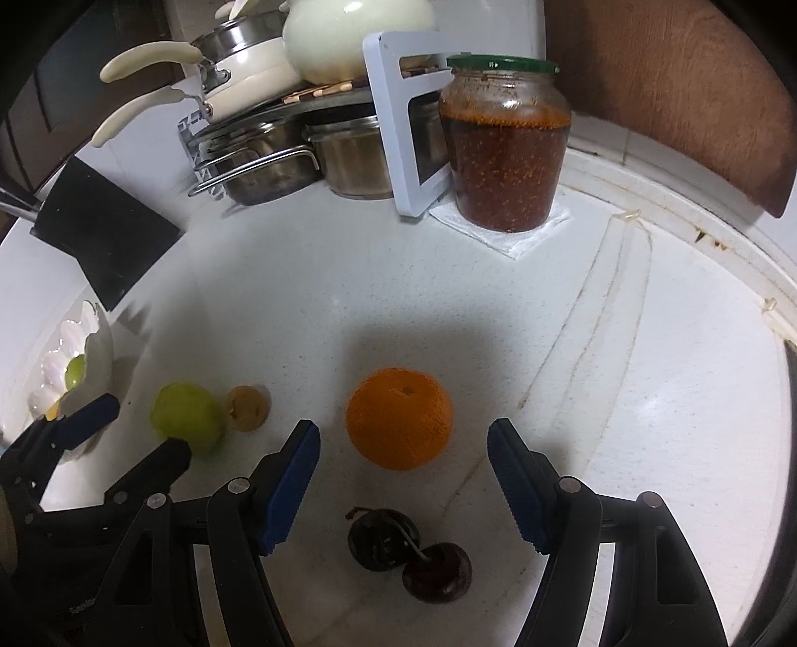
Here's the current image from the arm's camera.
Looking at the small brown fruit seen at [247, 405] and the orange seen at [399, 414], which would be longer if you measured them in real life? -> the orange
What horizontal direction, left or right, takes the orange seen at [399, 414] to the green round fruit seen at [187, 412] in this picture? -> left
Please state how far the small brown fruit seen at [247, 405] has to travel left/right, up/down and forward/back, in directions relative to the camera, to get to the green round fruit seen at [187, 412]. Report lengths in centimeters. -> left: 3.4 cm; down: 0.4 cm; back: 1.6 cm
